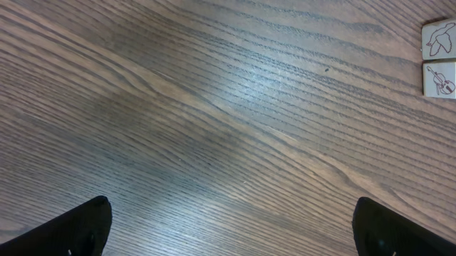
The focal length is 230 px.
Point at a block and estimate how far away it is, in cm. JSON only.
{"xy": [439, 71], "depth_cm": 19.3}
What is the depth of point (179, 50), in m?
0.178
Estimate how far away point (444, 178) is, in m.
0.239
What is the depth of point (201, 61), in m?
0.182
